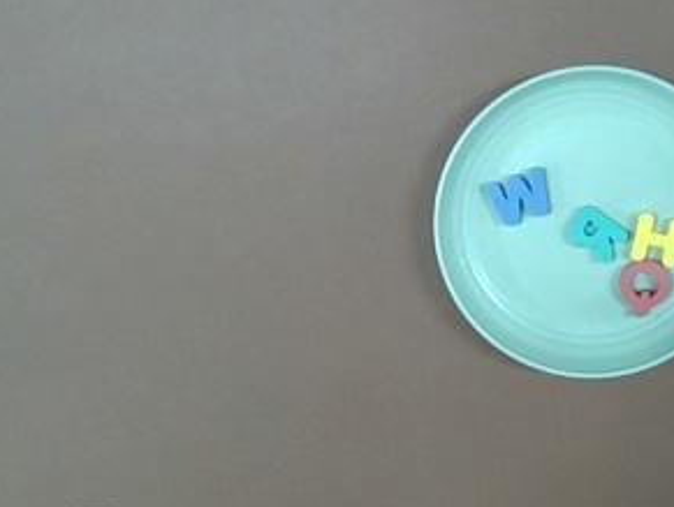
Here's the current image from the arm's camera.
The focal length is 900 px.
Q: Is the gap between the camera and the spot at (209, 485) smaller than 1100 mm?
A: Yes
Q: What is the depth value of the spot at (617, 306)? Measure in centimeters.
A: 58 cm
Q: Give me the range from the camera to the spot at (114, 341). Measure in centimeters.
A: 66 cm
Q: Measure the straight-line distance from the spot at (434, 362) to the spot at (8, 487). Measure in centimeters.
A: 34 cm
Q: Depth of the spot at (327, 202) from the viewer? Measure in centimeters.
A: 61 cm
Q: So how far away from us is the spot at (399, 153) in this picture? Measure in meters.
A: 0.59 m
